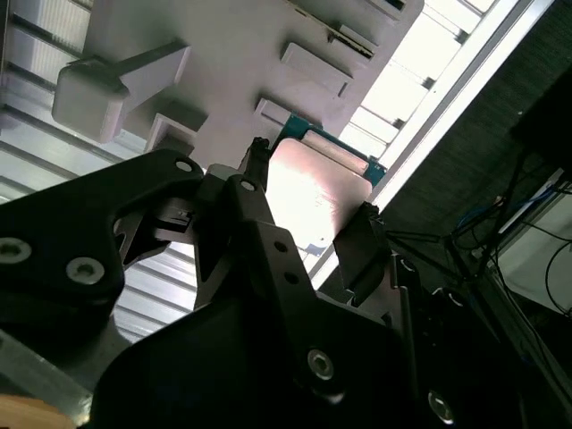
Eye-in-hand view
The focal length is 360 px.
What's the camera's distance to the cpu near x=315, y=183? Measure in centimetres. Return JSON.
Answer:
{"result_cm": 14.2}
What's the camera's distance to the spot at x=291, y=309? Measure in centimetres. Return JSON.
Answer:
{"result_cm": 6.9}
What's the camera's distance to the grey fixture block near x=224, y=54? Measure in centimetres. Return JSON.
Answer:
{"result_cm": 28.0}
